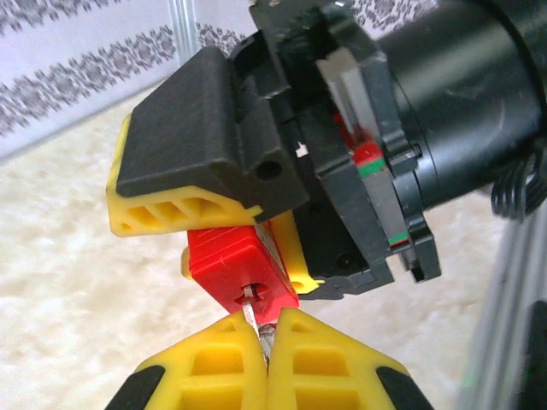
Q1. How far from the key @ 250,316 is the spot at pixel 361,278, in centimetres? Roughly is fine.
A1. 4 centimetres.

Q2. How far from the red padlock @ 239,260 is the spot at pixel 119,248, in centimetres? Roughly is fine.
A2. 39 centimetres.

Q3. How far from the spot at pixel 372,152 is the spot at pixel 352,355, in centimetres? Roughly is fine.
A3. 4 centimetres.

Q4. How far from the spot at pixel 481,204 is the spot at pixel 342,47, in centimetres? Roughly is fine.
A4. 52 centimetres.

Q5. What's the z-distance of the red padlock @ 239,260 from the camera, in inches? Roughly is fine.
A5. 4 inches.

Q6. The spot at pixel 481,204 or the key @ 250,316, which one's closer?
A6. The key @ 250,316.

